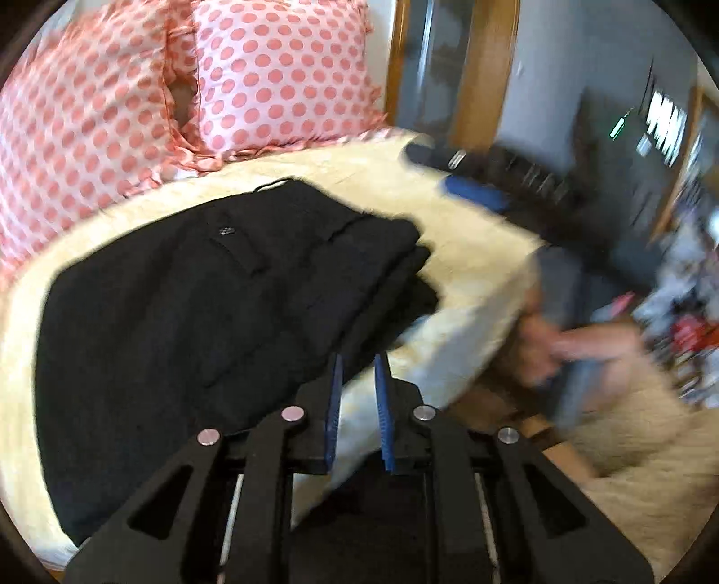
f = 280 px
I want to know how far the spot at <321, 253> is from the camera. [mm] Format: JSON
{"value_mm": 209}
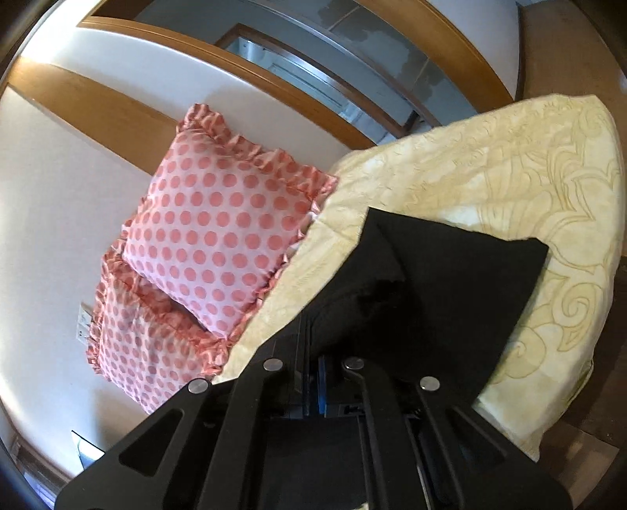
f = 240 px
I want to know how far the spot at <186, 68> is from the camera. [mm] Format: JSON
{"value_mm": 466}
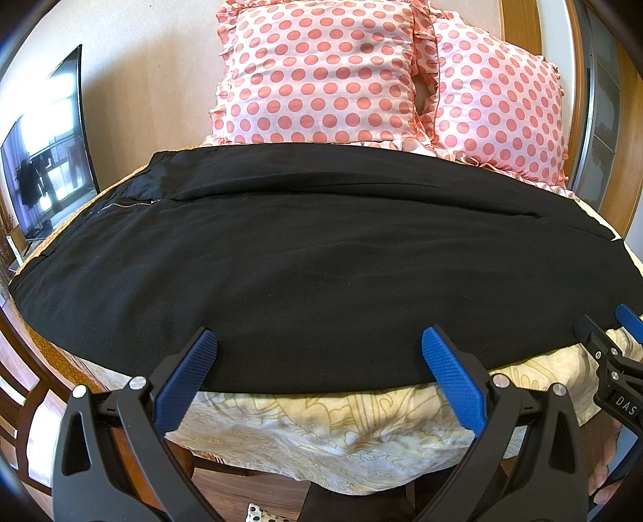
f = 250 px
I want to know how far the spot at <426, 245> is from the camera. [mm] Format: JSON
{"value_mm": 174}
